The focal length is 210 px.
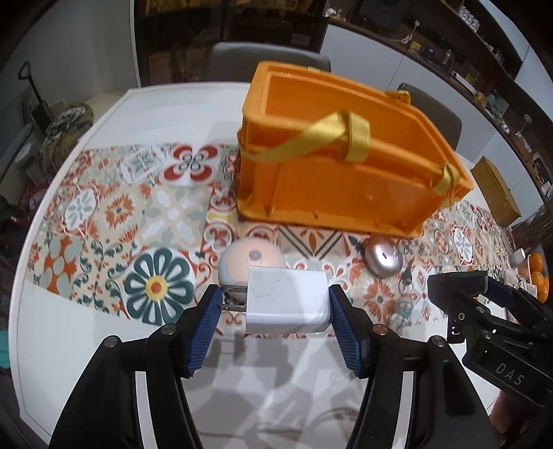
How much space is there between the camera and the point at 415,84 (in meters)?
0.697

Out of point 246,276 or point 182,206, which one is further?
point 182,206

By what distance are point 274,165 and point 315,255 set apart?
12.4cm

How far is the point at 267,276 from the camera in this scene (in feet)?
0.366

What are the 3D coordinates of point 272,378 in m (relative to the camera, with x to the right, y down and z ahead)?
(-0.001, 0.150, 0.187)

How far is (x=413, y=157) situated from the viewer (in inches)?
6.42

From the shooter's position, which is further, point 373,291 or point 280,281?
point 373,291

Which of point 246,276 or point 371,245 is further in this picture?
point 371,245

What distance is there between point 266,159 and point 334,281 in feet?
0.538

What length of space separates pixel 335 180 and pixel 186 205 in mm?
191

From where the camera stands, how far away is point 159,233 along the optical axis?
0.242 metres

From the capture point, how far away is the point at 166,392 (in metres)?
0.042

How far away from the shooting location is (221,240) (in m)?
0.252

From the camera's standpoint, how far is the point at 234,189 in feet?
0.958

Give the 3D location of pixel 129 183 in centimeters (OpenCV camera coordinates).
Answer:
(-22.6, -8.1, 27.1)

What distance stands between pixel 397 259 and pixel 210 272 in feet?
0.773

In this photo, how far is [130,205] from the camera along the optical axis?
25.4cm
